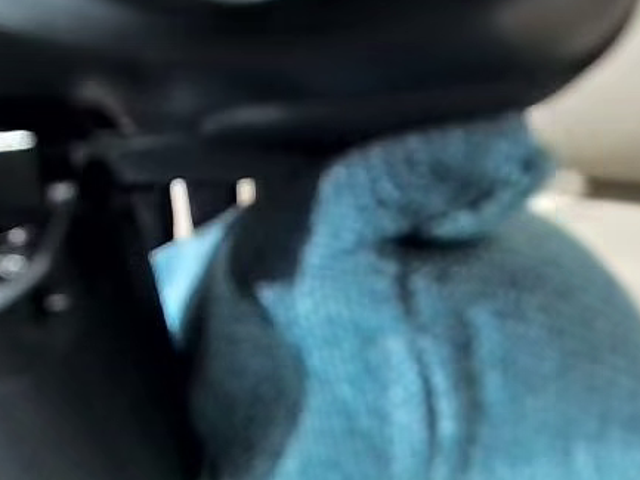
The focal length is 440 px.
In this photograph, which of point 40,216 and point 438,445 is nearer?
point 40,216

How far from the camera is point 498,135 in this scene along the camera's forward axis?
73 mm

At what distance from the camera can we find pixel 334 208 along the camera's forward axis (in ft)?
0.251

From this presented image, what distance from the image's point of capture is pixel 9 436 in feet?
0.209

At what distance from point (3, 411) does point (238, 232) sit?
0.158 feet

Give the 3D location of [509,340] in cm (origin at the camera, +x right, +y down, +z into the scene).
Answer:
(3.6, 2.0, 9.0)

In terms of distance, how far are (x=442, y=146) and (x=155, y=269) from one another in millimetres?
53

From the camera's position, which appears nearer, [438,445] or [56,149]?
[56,149]

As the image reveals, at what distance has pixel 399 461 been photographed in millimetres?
86

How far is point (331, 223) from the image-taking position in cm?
7.8

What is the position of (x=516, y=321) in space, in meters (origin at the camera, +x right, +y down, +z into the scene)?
(0.038, 0.016, 0.090)

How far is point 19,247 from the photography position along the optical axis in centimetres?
5.8

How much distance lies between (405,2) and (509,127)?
0.096 ft

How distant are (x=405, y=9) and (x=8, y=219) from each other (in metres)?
0.059

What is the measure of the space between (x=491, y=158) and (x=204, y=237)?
2.25 inches

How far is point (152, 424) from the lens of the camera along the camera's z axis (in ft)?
0.248

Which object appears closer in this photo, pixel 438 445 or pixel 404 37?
pixel 404 37

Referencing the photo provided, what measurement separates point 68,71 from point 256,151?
0.093 feet

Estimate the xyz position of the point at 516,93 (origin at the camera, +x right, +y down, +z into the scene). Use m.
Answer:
(0.027, -0.020, 0.066)

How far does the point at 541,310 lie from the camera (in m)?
0.092

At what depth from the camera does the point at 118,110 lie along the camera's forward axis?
2.37 inches
